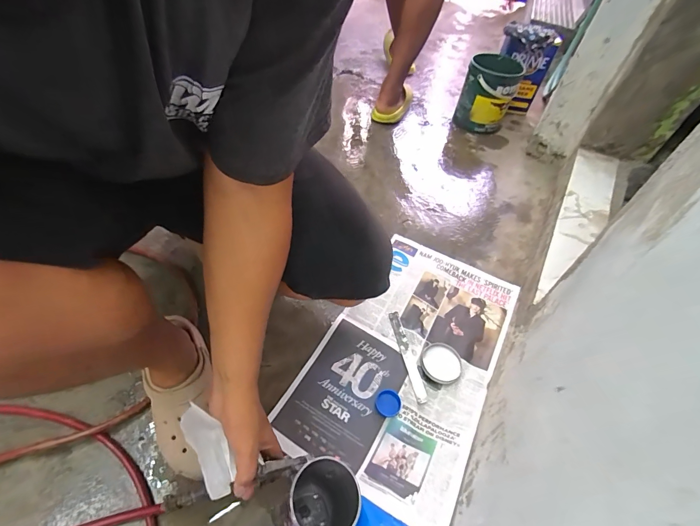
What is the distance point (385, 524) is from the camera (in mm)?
435

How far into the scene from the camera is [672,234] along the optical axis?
0.994 ft

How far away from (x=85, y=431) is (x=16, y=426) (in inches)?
4.79

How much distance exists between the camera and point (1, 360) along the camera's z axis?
0.707 ft

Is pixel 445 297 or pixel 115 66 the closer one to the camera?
pixel 115 66

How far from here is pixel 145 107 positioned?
0.764ft

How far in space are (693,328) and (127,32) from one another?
450 millimetres

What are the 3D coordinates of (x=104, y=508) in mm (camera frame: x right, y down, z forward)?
(-356, 357, 502)

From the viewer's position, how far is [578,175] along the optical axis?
0.895m

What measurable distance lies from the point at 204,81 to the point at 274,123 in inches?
2.33

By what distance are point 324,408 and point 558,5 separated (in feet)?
8.386

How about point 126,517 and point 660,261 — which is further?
point 126,517

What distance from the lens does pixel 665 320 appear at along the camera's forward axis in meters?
0.306

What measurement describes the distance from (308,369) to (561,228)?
0.633 metres

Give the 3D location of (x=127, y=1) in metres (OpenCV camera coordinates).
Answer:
(-0.119, -0.140, 0.185)

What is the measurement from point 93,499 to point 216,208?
49.2 cm

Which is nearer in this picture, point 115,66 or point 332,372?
point 115,66

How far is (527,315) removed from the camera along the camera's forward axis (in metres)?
0.616

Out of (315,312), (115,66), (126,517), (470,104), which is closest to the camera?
(115,66)

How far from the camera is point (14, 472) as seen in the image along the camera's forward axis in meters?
0.527

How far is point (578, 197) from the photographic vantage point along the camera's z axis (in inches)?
32.72

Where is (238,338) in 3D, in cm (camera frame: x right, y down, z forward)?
(-12.9, 8.7, 40.2)

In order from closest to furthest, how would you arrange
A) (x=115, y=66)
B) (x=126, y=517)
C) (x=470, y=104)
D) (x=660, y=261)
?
1. (x=115, y=66)
2. (x=660, y=261)
3. (x=126, y=517)
4. (x=470, y=104)
